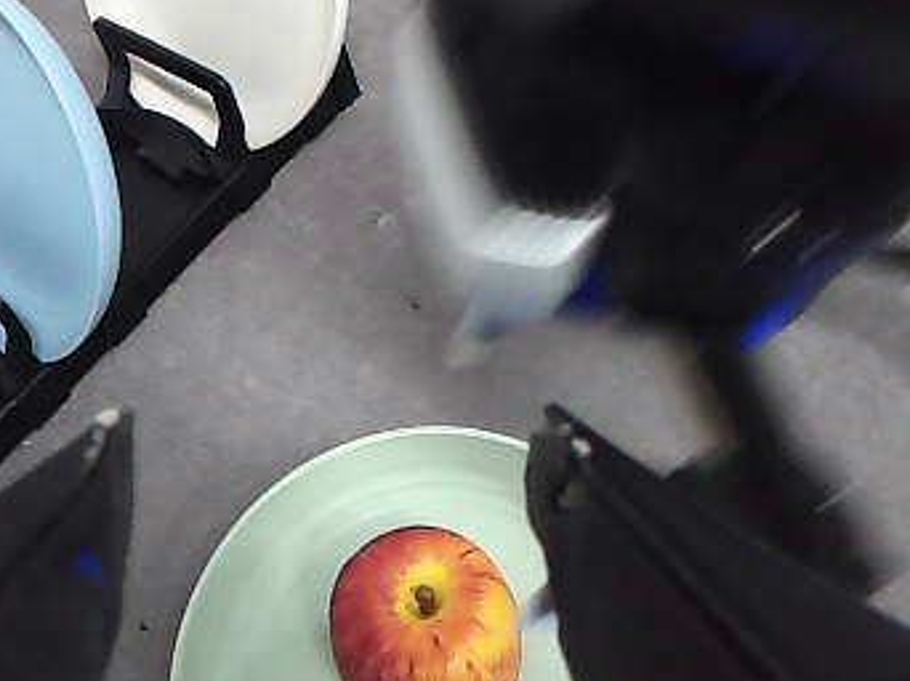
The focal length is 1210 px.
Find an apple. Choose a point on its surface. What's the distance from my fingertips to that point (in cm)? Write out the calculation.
Where the fingertips would meet: at (332, 450), depth ≈ 13.3 cm
Apple: at (424, 605), depth ≈ 42.8 cm
Ahead = object depth - fingertip depth = 42.8 - 13.3 = 29.5 cm
Right of the fingertips ≈ 3.2 cm
Down from the fingertips ≈ 11.4 cm
Distance = √(ahead² + right² + down²) = √(29.5² + 3.2² + 11.4²) = 31.8 cm
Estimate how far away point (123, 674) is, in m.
0.517
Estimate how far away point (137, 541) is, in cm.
55.3
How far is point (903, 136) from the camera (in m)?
0.213
